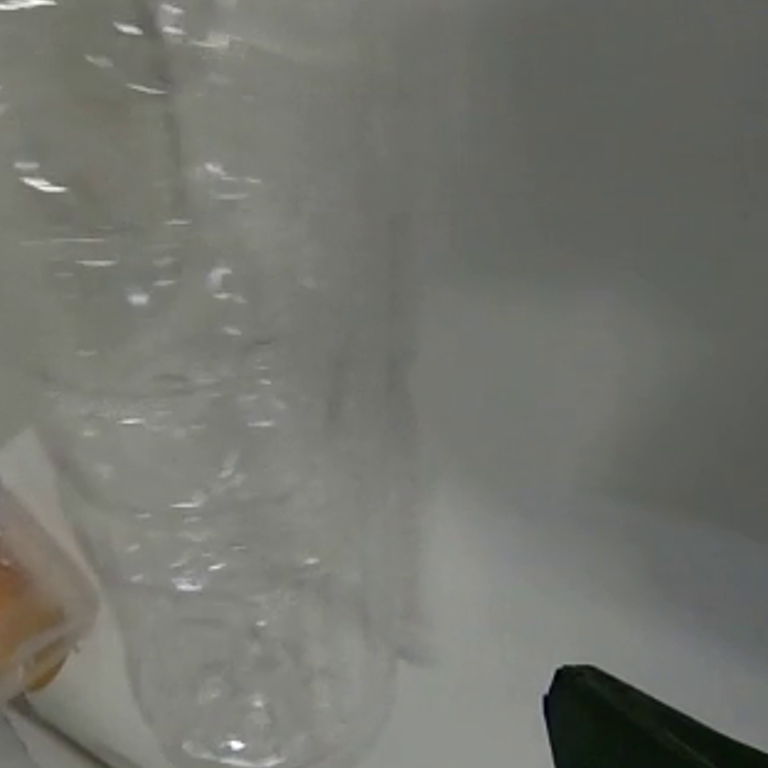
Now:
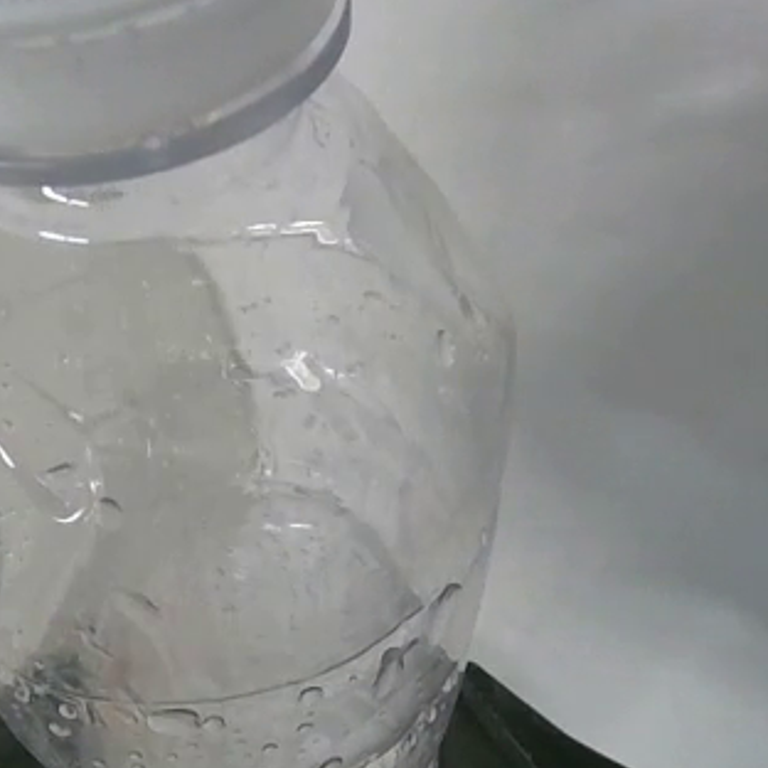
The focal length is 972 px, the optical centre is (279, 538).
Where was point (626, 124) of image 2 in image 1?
out of view
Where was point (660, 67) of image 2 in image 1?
out of view
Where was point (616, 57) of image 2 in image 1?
out of view
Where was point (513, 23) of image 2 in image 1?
out of view
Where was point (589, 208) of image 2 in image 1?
out of view
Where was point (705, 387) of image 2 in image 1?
out of view
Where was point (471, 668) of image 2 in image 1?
on the gripper
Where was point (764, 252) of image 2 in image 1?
out of view
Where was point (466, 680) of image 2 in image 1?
on the gripper
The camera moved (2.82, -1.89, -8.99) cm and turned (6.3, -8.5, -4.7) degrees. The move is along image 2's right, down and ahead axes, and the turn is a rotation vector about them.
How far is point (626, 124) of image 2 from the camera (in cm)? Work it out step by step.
Same point in image 1: out of view, so can't triangulate
Depth by eye ≈ 13.6 cm
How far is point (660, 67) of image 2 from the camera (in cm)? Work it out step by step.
Same point in image 1: out of view, so can't triangulate
Depth by eye ≈ 12.8 cm
